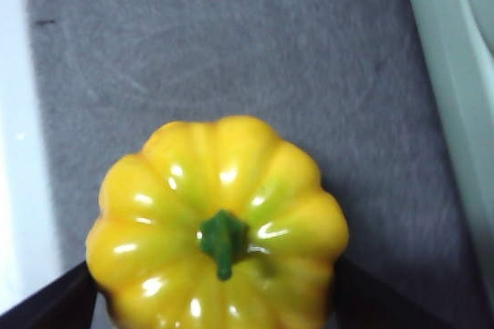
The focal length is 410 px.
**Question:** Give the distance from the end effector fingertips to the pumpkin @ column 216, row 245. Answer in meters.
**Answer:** 0.031 m

